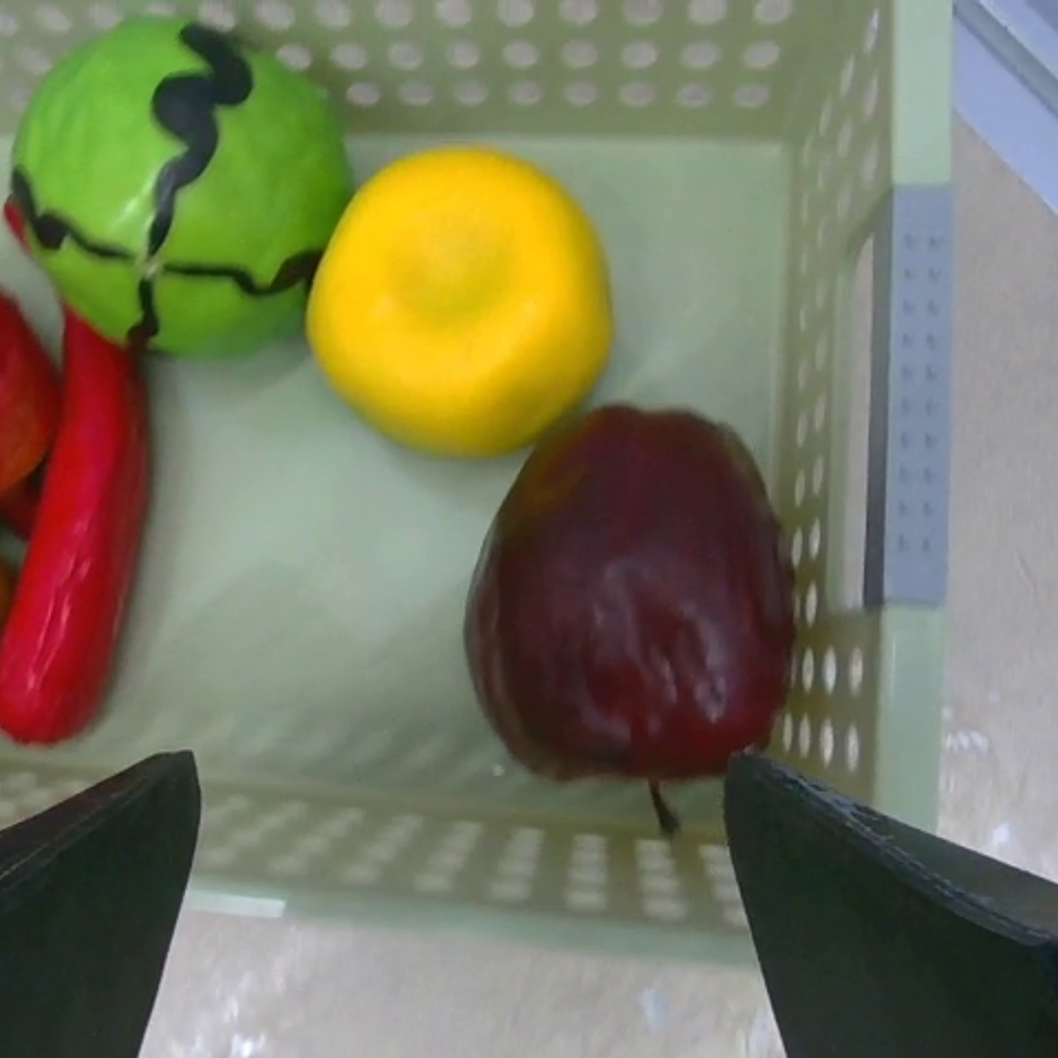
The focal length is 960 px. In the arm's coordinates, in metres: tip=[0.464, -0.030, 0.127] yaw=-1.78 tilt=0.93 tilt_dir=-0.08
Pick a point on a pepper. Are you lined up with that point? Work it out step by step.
Pepper: pixel (54, 660)
Spot straight below the gripper: (505, 759)
Offset right in the image: about -0.114 m
Offset up in the image: about 0.024 m
Image right, in the arm's axes = (cos(yaw), sin(yaw)) = (cos(-1.78), sin(-1.78)) = (-0.208, -0.978)
Image up, in the arm's axes = (-sin(yaw), cos(yaw)) = (0.978, -0.208)
Move = offset right * image right + offset up * image up = -0.114 * (-0.208, -0.978) + 0.024 * (0.978, -0.208) = (0.047, 0.107) m
Target = tip + move = (0.464, -0.030) + (0.047, 0.107) = (0.511, 0.077) m
Distance to move = sqrt(0.047^2 + 0.107^2) = 0.117 m
Lined up (within 0.02 m)? 0.117 >= 0.02, so no
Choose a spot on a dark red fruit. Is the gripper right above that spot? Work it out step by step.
Dark red fruit: pixel (631, 578)
Spot straight below the gripper: (505, 759)
Offset right in the image: about 0.028 m
Offset up in the image: about 0.037 m
Image right, in the arm's axes = (cos(yaw), sin(yaw)) = (cos(-1.78), sin(-1.78)) = (-0.208, -0.978)
Image up, in the arm's axes = (-sin(yaw), cos(yaw)) = (0.978, -0.208)
Move = offset right * image right + offset up * image up = 0.028 * (-0.208, -0.978) + 0.037 * (0.978, -0.208) = (0.030, -0.035) m
Target = tip + move = (0.464, -0.030) + (0.030, -0.035) = (0.494, -0.065) m
Distance to move = sqrt(0.030^2 + (-0.035)^2) = 0.046 m
Lined up (within 0.02 m)? 0.046 >= 0.02, so no
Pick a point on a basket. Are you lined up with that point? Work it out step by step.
Basket: pixel (737, 122)
Spot straight below the gripper: (505, 759)
Offset right in the image: about 0.062 m
Offset up in the image: about 0.167 m
Image right, in the arm's axes = (cos(yaw), sin(yaw)) = (cos(-1.78), sin(-1.78)) = (-0.208, -0.978)
Image up, in the arm's axes = (-sin(yaw), cos(yaw)) = (0.978, -0.208)
Move = offset right * image right + offset up * image up = 0.062 * (-0.208, -0.978) + 0.167 * (0.978, -0.208) = (0.150, -0.095) m
Target = tip + move = (0.464, -0.030) + (0.150, -0.095) = (0.614, -0.125) m
Distance to move = sqrt(0.150^2 + (-0.095)^2) = 0.178 m
Lined up (within 0.02 m)? 0.178 >= 0.02, so no
